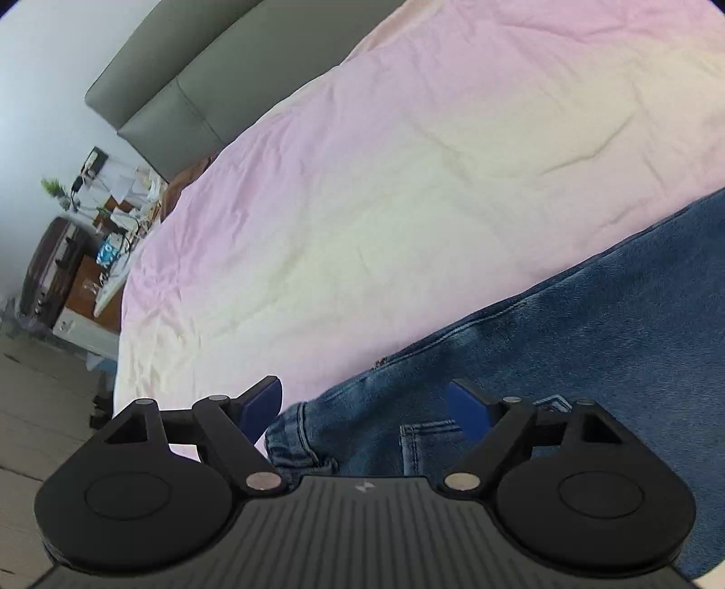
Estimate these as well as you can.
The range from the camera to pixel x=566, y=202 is 251 mm.
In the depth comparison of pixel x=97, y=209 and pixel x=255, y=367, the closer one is pixel x=255, y=367.
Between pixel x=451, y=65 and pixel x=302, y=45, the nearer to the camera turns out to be pixel x=451, y=65.
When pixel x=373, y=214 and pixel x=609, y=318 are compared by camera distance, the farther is pixel x=373, y=214.
